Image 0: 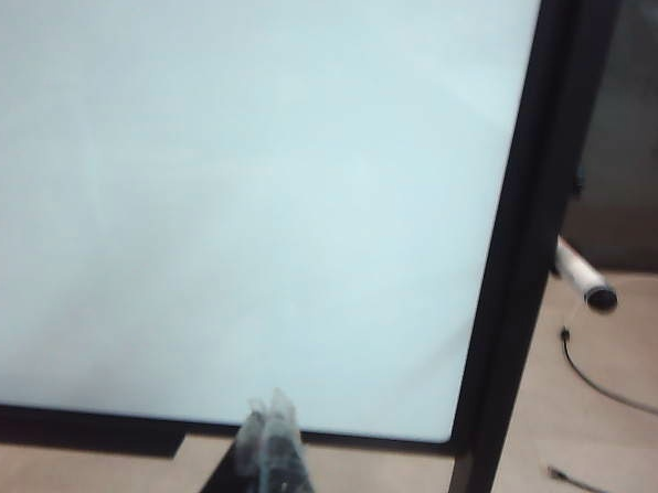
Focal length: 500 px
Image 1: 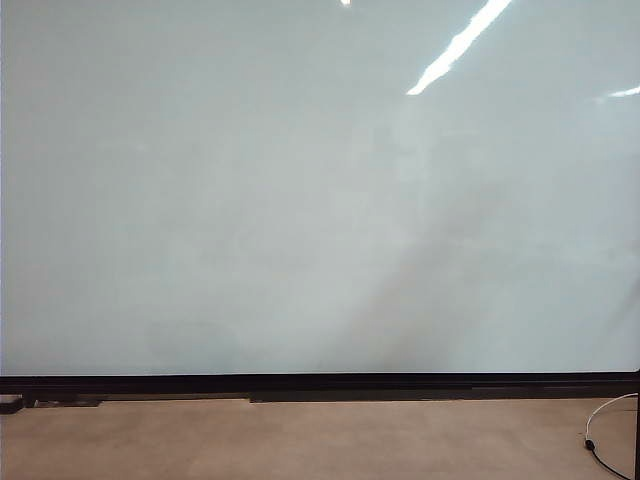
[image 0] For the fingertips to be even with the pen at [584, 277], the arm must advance 174 mm.
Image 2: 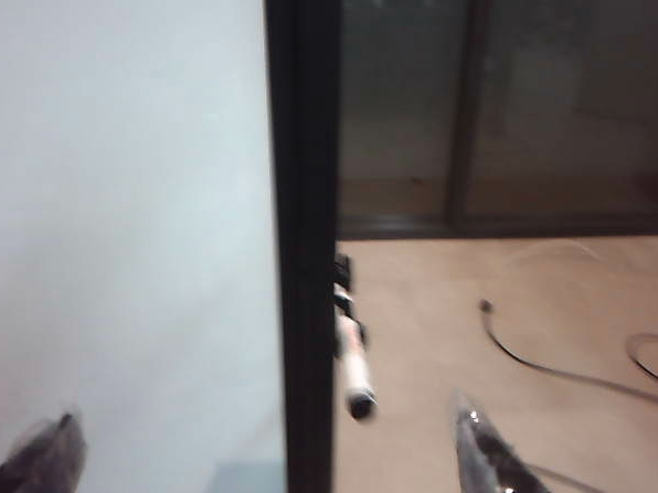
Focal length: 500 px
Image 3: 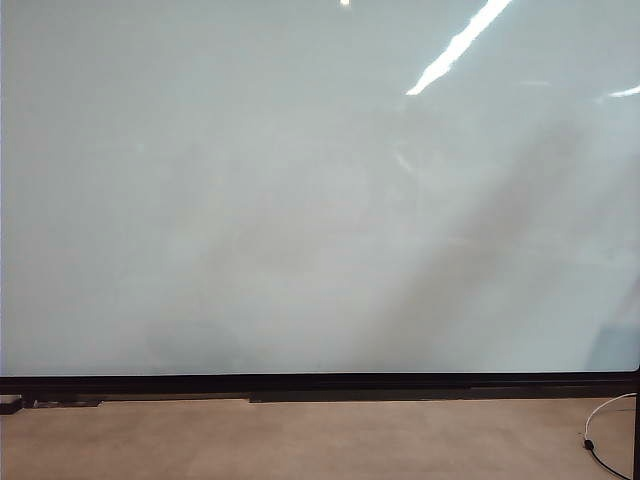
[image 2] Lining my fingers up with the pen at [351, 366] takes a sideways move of 29 mm to the right.
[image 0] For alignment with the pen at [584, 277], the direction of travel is right.
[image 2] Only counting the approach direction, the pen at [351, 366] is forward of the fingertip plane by 156 mm.
